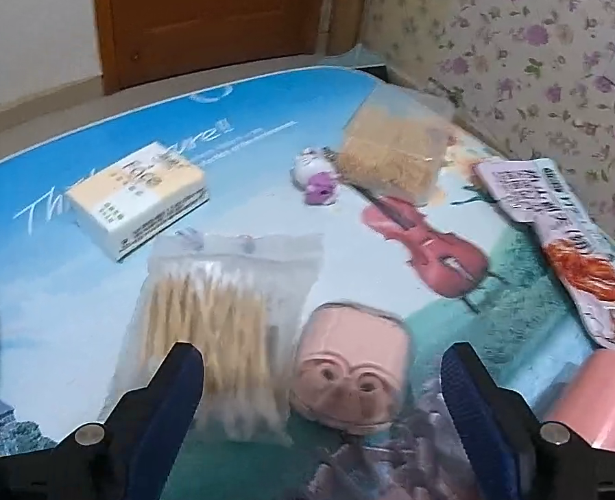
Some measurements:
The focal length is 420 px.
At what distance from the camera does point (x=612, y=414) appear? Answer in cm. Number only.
11.7
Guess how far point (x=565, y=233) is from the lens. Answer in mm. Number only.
226
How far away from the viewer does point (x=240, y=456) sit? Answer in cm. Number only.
13.7
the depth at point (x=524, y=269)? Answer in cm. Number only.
21.3
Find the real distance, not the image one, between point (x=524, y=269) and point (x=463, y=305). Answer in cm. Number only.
5.1
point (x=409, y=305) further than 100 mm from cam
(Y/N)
Y
